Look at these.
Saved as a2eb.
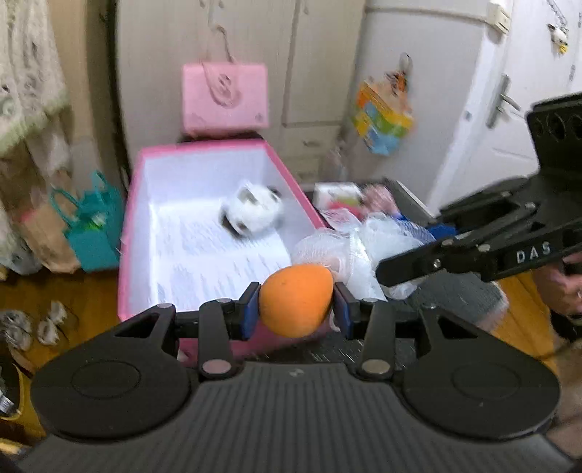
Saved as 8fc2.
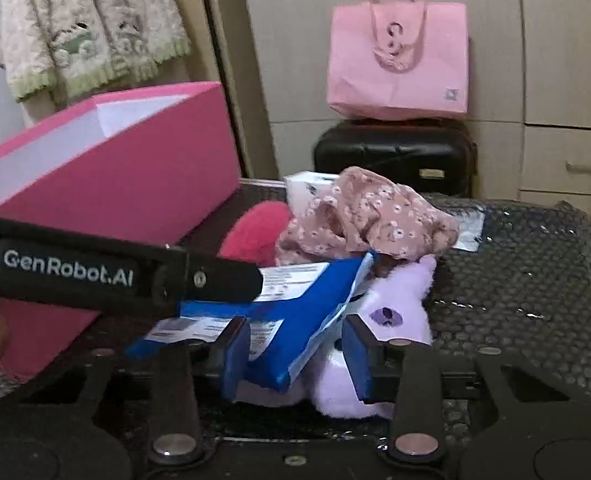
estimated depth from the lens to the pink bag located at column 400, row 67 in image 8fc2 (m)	0.818
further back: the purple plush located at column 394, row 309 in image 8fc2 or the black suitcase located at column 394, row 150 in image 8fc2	black suitcase
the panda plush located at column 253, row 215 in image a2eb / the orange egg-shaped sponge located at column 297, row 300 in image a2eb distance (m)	0.245
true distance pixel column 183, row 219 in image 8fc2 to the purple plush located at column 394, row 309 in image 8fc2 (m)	0.225
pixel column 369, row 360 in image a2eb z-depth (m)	0.063
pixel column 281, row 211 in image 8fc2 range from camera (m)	0.266
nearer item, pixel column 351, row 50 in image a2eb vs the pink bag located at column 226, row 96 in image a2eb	pink bag located at column 226, row 96 in image a2eb
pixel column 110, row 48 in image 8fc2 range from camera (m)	0.956
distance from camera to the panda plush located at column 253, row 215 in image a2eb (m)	0.362
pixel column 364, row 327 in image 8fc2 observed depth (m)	0.123
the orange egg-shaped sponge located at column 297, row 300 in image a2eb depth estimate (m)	0.129
